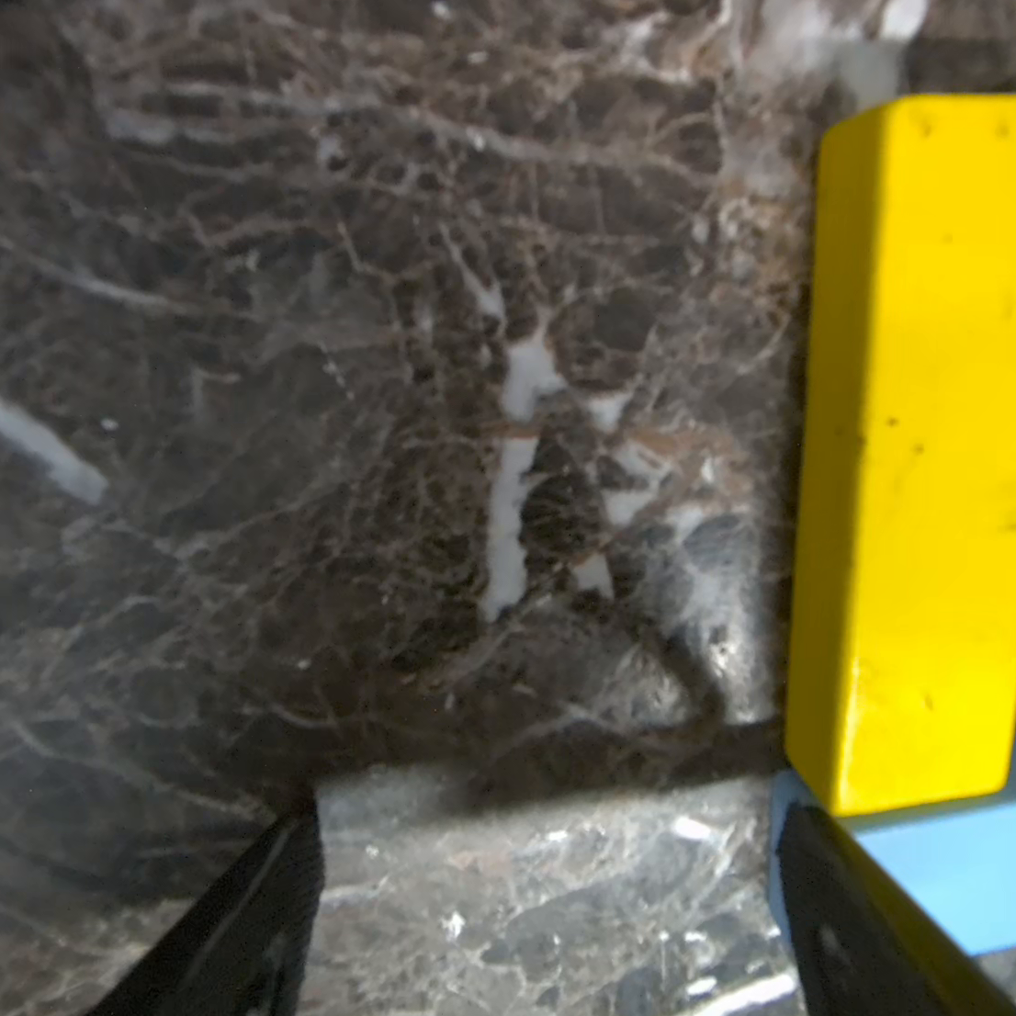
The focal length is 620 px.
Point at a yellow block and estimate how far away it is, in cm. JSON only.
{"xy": [956, 183], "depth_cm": 7.1}
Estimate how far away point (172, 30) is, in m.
0.07
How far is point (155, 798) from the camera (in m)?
0.09
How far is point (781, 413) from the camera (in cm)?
8.9
